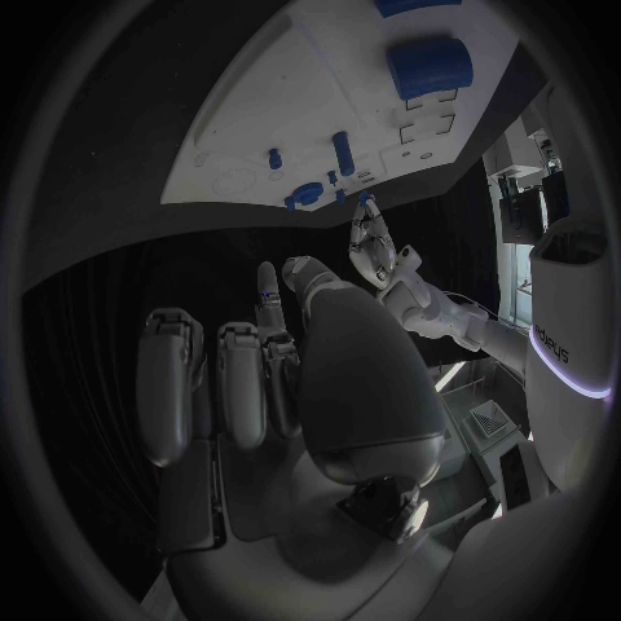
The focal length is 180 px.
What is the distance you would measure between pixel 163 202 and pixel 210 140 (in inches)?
4.77

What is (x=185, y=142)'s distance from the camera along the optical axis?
0.103 metres

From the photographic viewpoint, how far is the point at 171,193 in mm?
155

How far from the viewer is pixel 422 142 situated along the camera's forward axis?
0.178 meters

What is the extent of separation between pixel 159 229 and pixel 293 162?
0.232 metres

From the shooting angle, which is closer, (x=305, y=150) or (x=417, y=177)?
(x=305, y=150)

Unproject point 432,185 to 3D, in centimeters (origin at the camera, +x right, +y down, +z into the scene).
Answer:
(41.2, -32.4, 42.3)

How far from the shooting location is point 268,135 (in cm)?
12.3

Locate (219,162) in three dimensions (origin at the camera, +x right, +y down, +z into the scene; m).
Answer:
(-0.095, -0.129, 0.150)

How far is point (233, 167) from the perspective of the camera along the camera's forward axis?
0.557 ft

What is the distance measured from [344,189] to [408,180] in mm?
193

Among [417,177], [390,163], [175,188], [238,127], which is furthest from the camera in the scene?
[417,177]

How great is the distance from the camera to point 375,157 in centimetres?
22.3

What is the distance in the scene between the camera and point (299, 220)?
0.541 metres

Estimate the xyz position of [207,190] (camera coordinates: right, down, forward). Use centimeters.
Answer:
(-13.3, -12.8, 19.1)

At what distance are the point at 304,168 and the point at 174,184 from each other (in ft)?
0.563

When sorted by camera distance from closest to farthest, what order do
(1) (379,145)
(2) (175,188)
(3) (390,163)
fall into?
(2) (175,188), (1) (379,145), (3) (390,163)

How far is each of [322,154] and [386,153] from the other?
0.373ft

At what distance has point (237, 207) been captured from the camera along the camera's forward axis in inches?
11.27

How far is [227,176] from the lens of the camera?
18.1 cm

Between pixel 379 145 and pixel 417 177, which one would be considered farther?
pixel 417 177

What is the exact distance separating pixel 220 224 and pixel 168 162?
0.217 m
